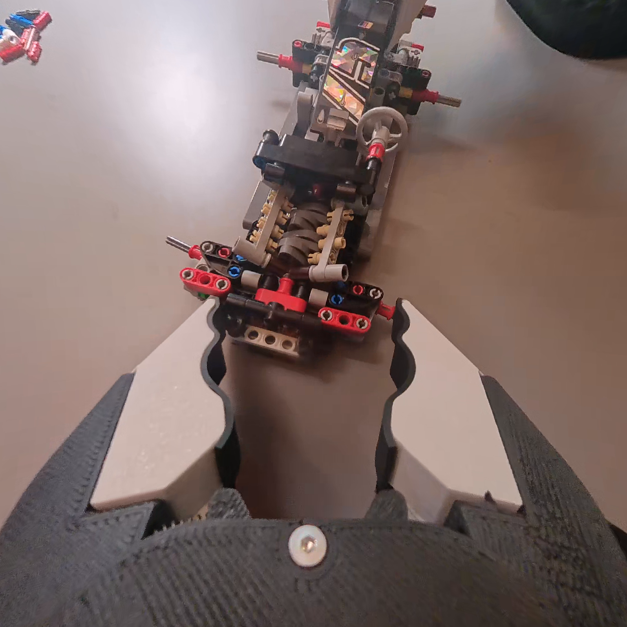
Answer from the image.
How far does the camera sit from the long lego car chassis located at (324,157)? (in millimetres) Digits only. 141
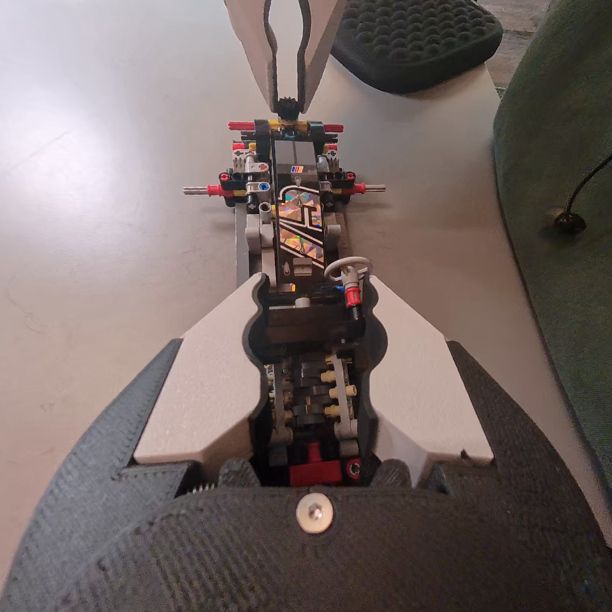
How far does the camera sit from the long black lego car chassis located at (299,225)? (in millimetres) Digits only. 152
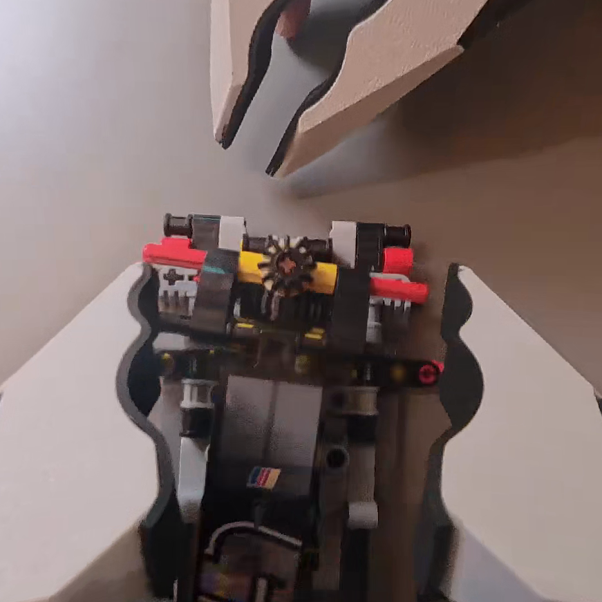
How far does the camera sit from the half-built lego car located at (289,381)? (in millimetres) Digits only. 132
